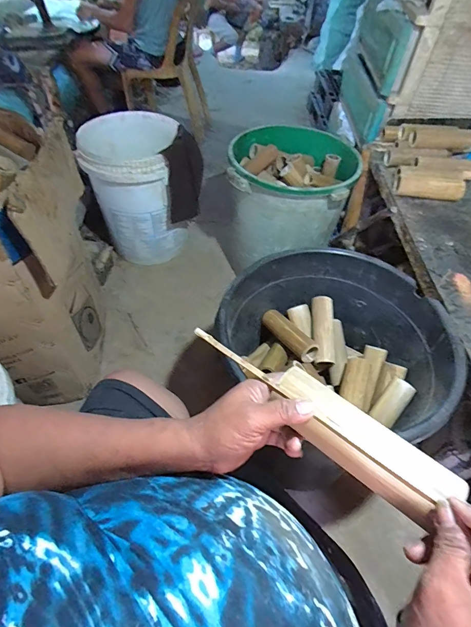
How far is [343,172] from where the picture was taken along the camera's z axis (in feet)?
4.50

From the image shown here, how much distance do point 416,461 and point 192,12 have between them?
2.64 meters

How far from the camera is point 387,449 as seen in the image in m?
0.32

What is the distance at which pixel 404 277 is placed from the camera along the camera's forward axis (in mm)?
814

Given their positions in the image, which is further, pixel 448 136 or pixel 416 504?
pixel 448 136

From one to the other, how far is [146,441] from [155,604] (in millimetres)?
128

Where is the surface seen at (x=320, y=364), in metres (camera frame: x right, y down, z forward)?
(0.212, 0.127, 0.872)

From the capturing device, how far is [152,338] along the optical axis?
1371mm

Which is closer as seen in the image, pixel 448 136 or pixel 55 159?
pixel 55 159

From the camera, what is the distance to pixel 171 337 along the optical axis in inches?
54.22

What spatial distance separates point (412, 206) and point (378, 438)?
877 mm

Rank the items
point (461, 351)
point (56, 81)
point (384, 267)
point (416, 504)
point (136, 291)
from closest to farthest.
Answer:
point (416, 504)
point (461, 351)
point (384, 267)
point (136, 291)
point (56, 81)

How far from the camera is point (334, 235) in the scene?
1489mm

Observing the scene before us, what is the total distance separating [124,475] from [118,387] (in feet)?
1.06

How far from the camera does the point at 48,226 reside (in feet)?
2.54

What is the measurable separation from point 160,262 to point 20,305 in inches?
32.99

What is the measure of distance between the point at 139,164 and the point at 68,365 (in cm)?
69.8

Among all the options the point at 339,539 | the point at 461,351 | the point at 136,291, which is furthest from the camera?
the point at 136,291

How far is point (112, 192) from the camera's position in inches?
51.90

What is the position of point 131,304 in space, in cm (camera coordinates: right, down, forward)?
(-43.0, -3.7, 145.0)

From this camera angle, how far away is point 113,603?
221 millimetres

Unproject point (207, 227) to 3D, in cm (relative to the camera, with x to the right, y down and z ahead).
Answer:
(-14.2, -43.6, 177.0)

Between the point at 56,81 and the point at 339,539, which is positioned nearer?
the point at 339,539
